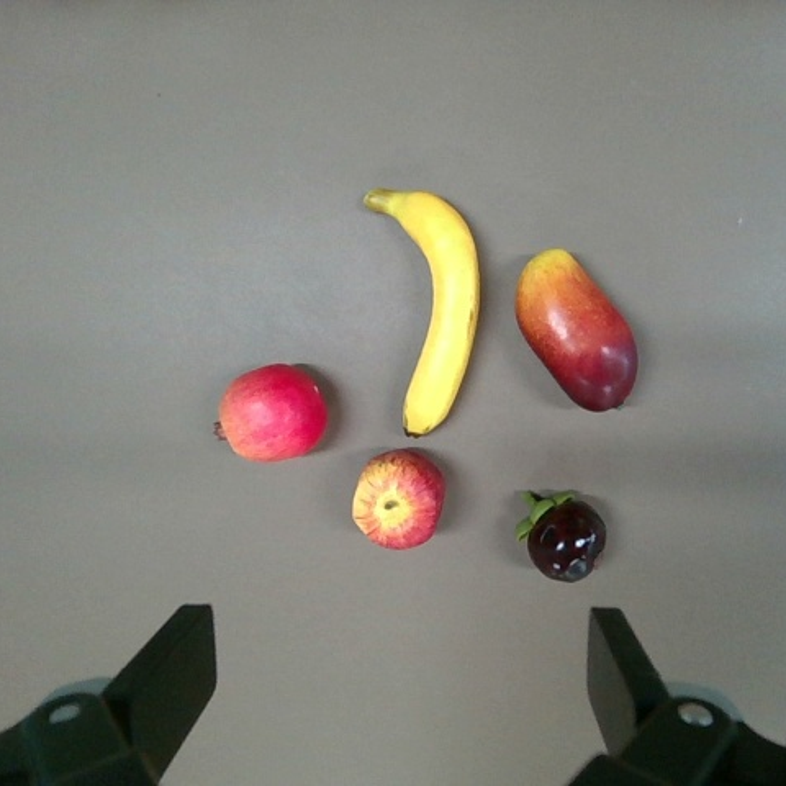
**What is the current distance between the fingertips and the banana near [444, 302] in mm? Number only.**
325

